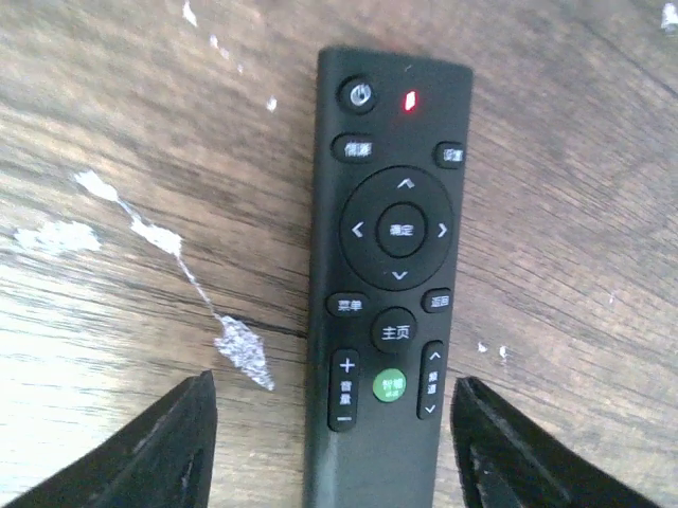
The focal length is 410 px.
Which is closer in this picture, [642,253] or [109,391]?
[109,391]

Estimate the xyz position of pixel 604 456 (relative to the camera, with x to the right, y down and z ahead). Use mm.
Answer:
(104, 79, 159)

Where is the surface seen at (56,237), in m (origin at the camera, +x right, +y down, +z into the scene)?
(-0.061, -0.004, 0.090)

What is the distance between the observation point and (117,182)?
0.09m

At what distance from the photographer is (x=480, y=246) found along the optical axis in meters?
0.12

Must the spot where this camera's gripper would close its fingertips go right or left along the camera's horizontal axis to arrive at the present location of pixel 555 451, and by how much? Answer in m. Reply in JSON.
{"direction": "right", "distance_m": 0.031}

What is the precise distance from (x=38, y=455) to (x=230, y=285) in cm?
6.0

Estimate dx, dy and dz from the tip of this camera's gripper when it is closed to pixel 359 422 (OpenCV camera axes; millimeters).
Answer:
(4, 8, 9)

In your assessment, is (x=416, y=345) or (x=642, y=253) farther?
(x=642, y=253)

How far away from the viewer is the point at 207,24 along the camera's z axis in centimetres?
9.1

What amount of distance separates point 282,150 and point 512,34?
0.241ft

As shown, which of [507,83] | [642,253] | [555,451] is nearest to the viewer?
[555,451]

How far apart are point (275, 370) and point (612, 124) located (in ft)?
0.42

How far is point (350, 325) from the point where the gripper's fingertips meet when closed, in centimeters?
1.8

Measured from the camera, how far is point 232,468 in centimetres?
11.2

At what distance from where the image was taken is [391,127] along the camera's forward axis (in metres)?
0.09

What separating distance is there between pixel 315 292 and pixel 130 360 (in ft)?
0.16

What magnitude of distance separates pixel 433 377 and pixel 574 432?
0.273ft

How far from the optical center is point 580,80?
0.408 feet

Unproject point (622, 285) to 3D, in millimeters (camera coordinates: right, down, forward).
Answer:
(101, 11, 145)

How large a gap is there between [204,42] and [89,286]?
0.06m

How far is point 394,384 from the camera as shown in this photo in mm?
105

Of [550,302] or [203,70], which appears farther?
[550,302]

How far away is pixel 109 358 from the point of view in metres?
0.10

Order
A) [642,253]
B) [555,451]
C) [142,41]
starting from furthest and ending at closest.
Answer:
[642,253]
[142,41]
[555,451]

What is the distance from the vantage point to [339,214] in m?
0.09

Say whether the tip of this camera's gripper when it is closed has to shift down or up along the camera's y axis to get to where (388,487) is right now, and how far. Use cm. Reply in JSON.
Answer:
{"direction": "down", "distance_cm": 2.9}
